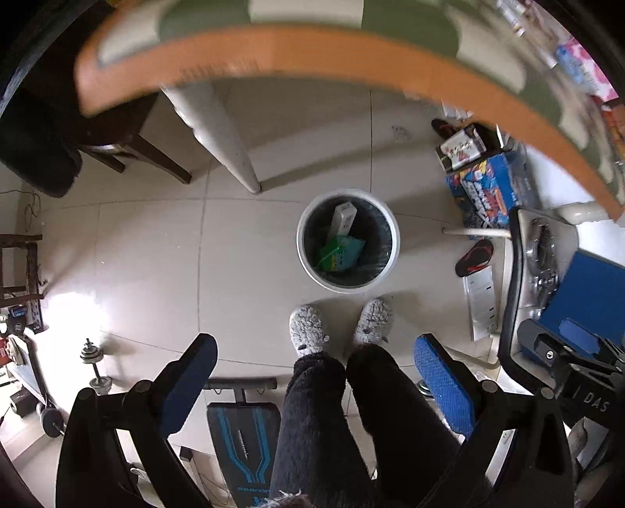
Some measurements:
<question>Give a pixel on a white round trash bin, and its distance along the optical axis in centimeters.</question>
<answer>[393, 250], 56.2 centimeters</answer>
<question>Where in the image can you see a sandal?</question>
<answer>[475, 256]</answer>
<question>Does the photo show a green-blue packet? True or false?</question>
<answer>true</answer>
